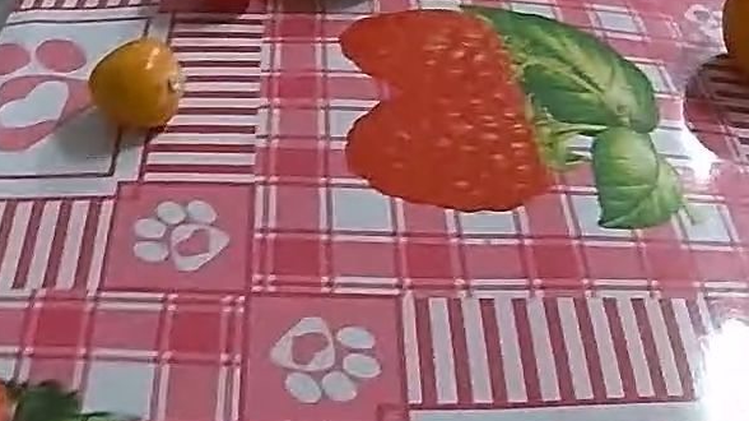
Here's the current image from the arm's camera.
1. To move the yellow tomato at (135, 83) farther from the frame's centre, would a right or left pan of the camera help?
right
2. Swinging the camera left or right would put the yellow tomato at (135, 83) farther from the centre of view. Which is it?
right
